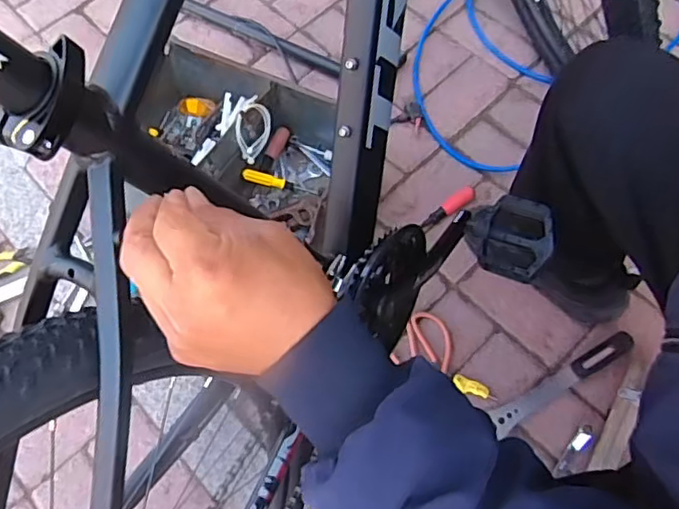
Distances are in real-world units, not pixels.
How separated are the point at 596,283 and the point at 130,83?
0.745m

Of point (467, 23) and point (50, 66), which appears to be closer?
point (50, 66)

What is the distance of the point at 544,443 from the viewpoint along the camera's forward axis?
2.879 feet

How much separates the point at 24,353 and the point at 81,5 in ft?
3.773

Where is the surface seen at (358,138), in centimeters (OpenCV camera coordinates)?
(1.9, -11.5, 59.0)

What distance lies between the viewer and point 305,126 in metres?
1.067

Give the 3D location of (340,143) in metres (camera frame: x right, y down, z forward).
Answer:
(0.001, -0.110, 0.590)

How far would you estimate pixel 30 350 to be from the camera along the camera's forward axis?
0.337m

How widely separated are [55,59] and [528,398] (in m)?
0.809

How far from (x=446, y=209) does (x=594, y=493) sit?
0.739m

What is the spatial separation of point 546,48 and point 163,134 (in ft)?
2.406

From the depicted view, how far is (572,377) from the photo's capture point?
0.906m

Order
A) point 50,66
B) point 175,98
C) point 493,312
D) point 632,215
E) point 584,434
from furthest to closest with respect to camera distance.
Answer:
point 175,98
point 493,312
point 584,434
point 632,215
point 50,66

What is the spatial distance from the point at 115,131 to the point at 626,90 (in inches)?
18.10

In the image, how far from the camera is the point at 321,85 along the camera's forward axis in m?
1.156

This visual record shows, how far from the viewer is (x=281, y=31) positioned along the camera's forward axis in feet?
3.940

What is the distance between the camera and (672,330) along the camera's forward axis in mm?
342

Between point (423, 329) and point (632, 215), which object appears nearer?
point (632, 215)

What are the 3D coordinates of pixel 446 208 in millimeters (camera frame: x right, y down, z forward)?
(185, -81, 1035)

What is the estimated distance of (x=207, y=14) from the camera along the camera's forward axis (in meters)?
1.200

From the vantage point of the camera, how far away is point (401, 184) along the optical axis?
42.12 inches

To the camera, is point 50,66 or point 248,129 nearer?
point 50,66

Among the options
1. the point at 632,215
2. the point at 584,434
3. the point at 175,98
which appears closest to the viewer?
the point at 632,215
